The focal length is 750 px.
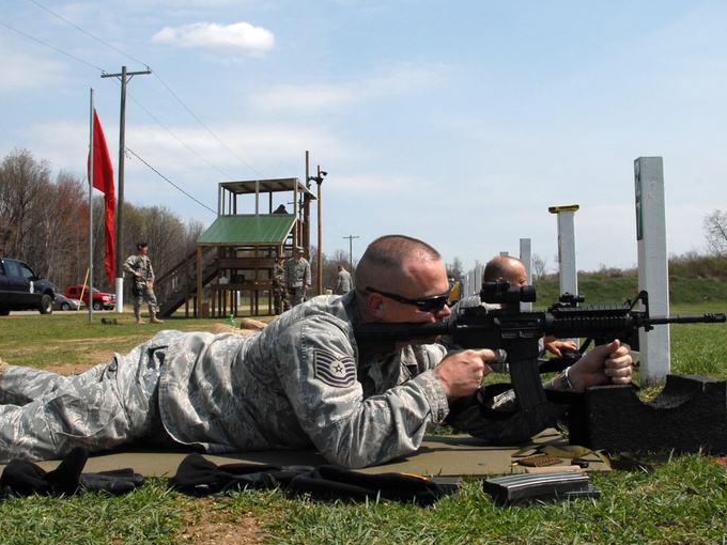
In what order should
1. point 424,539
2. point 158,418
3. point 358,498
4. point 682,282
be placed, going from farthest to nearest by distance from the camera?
point 682,282, point 158,418, point 358,498, point 424,539

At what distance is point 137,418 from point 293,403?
37.8 inches

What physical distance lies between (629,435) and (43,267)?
6625 cm

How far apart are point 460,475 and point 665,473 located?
904 millimetres

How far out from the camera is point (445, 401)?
11.7 ft

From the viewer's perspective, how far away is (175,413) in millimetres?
3818

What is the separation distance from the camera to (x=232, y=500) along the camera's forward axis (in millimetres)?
3140

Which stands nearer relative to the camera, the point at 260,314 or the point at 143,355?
the point at 143,355

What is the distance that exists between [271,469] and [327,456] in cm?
27

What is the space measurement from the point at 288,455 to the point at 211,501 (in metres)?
0.80

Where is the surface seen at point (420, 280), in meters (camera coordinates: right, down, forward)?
(0.27, 0.04, 3.63)

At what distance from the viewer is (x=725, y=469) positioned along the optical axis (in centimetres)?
350

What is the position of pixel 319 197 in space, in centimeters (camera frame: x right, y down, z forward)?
(-244, -410, 4095)

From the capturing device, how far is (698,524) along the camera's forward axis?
111 inches

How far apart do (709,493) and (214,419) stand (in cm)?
227

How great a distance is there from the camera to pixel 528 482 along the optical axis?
3.14 meters

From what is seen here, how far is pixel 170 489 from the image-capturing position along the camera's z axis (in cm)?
323

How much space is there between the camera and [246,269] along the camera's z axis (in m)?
27.1

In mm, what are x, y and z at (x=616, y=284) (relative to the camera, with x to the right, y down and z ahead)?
(17380, 861, 53717)

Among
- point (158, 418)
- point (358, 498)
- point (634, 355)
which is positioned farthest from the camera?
point (634, 355)

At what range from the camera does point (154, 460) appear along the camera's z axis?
12.2ft

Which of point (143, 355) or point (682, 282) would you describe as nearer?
point (143, 355)

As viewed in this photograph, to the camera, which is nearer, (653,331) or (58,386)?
(58,386)
